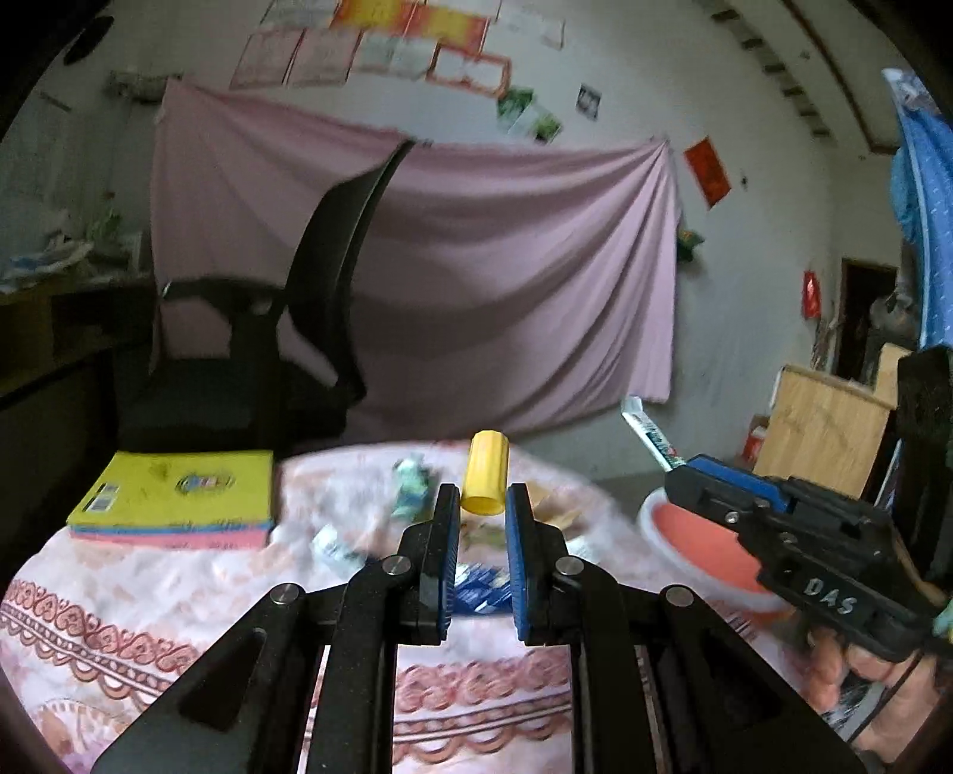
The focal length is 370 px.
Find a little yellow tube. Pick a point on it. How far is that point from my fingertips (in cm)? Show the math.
Where the fingertips would meet: pixel (477, 496), depth ~ 13.1 cm
Little yellow tube: pixel (489, 472), depth ~ 12.2 cm
Forward = object depth - fingertip depth = 12.2 - 13.1 = -0.9 cm
Right of the fingertips ~ 0.4 cm
Down from the fingertips ~ -1.1 cm
Total distance = sqrt(forward**2 + right**2 + down**2) = sqrt((-0.9)**2 + 0.4**2 + (-1.1)**2) = 1.5 cm
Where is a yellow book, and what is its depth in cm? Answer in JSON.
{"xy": [179, 495], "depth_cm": 22.9}
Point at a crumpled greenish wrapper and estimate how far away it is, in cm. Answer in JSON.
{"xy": [411, 486], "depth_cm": 31.2}
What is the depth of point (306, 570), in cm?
20.5
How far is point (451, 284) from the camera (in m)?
1.032
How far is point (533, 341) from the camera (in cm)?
118.0
